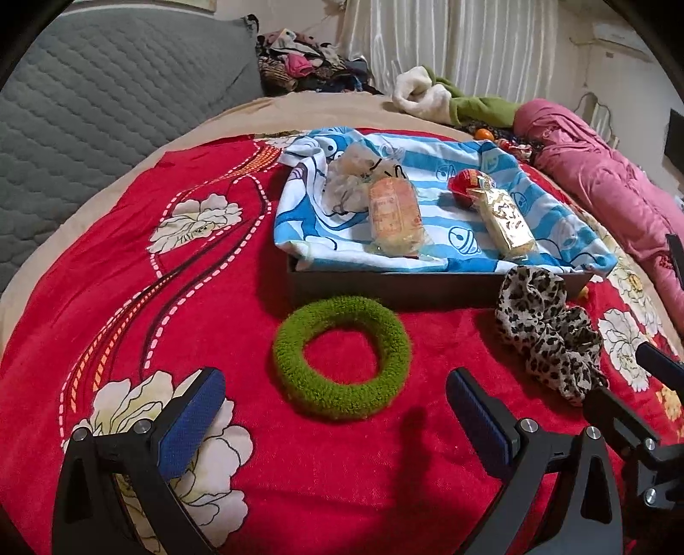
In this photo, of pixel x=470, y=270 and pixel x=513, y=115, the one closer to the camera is pixel x=470, y=270.
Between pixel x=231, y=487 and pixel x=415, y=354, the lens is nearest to pixel x=231, y=487.
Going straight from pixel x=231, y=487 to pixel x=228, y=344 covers 0.08 m.
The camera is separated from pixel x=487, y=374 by 0.14 m.
